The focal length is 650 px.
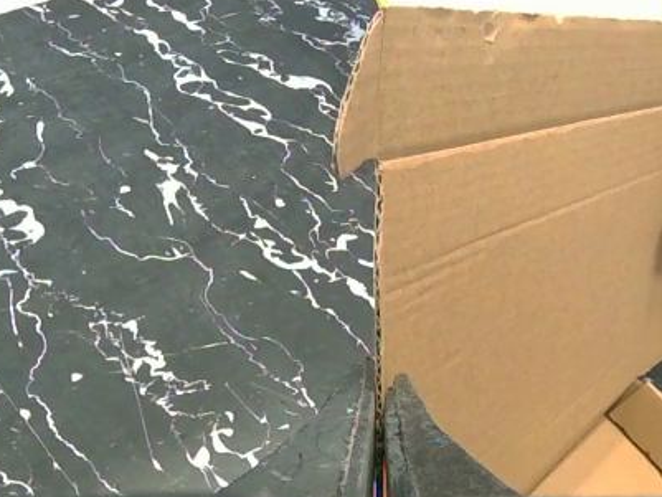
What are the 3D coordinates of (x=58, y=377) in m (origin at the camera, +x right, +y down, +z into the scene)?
(-0.129, 0.062, 0.314)

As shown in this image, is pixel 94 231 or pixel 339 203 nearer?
pixel 94 231

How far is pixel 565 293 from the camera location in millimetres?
203

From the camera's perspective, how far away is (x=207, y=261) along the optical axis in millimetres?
368

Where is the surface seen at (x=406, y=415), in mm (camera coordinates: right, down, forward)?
(13, 29, 111)

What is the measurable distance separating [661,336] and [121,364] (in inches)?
10.33

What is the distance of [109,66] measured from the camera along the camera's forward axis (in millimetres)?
469

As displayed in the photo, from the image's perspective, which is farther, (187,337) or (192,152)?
(192,152)

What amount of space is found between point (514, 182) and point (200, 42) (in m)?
0.390

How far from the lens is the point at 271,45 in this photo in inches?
20.05

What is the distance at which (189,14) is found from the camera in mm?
521

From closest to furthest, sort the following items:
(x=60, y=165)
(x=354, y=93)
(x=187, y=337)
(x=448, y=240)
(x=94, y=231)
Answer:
(x=354, y=93) < (x=448, y=240) < (x=187, y=337) < (x=94, y=231) < (x=60, y=165)

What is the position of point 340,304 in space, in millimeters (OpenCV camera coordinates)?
(6, 31, 359)

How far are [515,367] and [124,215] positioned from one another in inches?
10.41

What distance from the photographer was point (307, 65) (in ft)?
1.634

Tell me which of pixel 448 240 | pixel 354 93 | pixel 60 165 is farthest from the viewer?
pixel 60 165

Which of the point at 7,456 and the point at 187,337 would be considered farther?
the point at 187,337

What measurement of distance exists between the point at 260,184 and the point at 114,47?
165 millimetres

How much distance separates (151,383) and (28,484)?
0.219 feet

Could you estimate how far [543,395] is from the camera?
212mm

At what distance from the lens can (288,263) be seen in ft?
1.229

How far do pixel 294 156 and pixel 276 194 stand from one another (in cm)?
3.7

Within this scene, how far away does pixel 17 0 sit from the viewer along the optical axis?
0.505 meters
